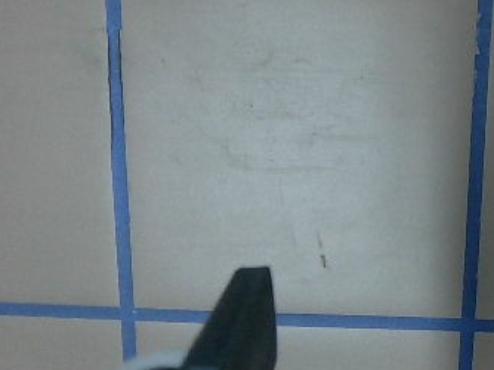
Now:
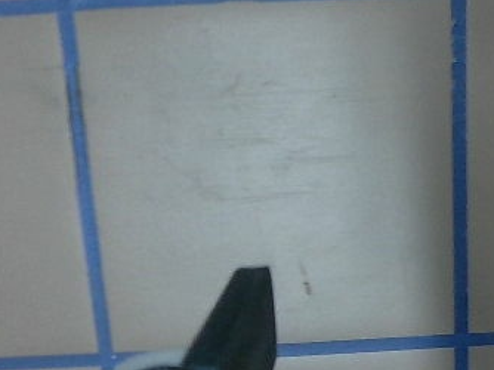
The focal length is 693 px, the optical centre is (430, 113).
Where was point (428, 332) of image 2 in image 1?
[436, 314]
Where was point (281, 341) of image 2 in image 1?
[295, 312]
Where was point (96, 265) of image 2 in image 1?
[123, 223]
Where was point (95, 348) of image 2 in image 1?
[117, 302]
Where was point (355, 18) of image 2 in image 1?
[387, 4]
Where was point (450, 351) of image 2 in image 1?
[456, 335]
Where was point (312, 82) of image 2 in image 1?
[341, 63]
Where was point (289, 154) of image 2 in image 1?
[313, 131]
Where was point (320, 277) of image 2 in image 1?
[334, 252]
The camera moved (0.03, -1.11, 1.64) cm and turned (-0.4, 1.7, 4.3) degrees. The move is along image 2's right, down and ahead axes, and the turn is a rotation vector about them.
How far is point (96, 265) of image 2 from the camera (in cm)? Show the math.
In image 1: (123, 223)
Lens distortion: small
Without the rotation = (123, 223) rotated by (0.4, -1.7, -4.3) degrees = (108, 243)
Shift in y = 243 − 265 = -22 px
Pixels from centre = 243 − 113 = 130 px
Depth = (focal length × move down − pixels from centre × move ahead) ÷ shift = (693 × (-1.11) − 130 × 1.64) ÷ (-22) = (-769.23 − 213.2) ÷ (-22) = -982.43 ÷ (-22) = 44.7 cm
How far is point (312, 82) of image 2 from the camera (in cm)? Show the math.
In image 1: (341, 63)
Lens distortion: small
Without the rotation = (341, 63) rotated by (0.4, -1.7, -4.3) degrees = (316, 66)
Shift in y = 66 − 82 = -16 px
Pixels from centre = 66 − 113 = -47 px
Depth = (focal length × move down − pixels from centre × move ahead) ÷ shift = (693 × (-1.11) − (-47) × 1.64) ÷ (-16) = (-769.23 − (-77.08)) ÷ (-16) = -692.15 ÷ (-16) = 43.3 cm
